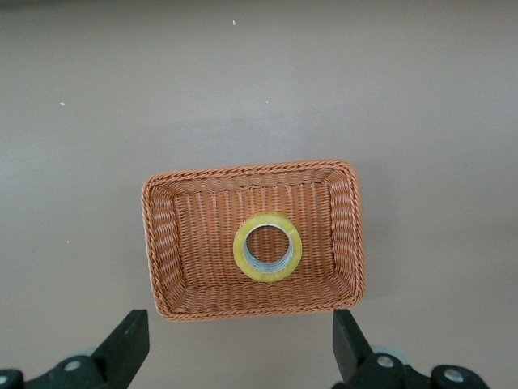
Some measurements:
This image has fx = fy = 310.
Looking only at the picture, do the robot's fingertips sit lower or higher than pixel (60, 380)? higher
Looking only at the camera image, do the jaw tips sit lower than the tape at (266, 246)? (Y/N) Y
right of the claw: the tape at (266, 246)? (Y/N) Y
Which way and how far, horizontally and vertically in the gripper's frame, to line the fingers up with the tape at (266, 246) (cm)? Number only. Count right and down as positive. [1.9, 5.9]
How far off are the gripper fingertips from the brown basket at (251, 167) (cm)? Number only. 34.9
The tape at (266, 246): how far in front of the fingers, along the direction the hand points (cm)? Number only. 39.4
